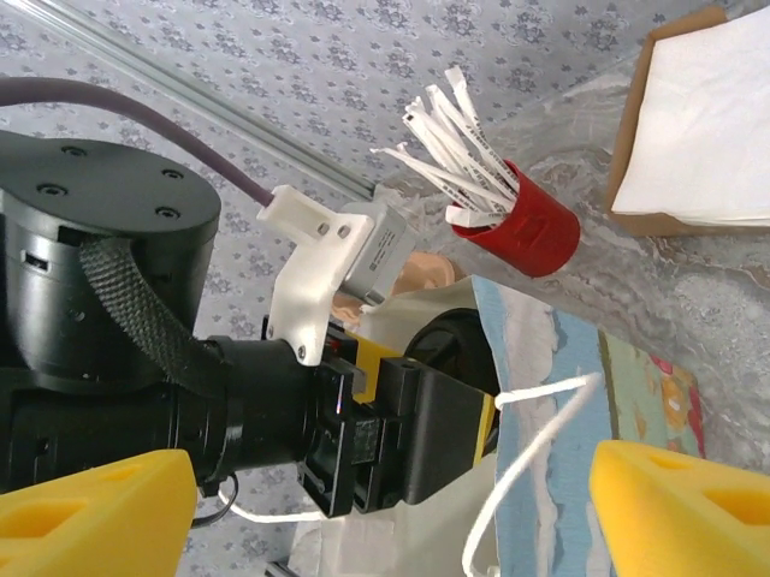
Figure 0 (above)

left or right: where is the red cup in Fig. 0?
right
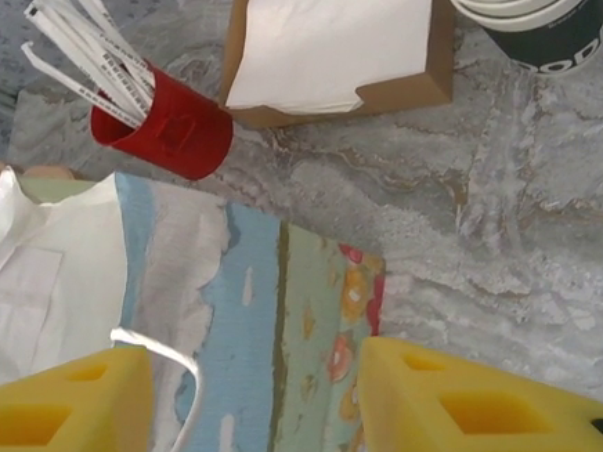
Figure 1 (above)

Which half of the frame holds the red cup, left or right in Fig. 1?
left
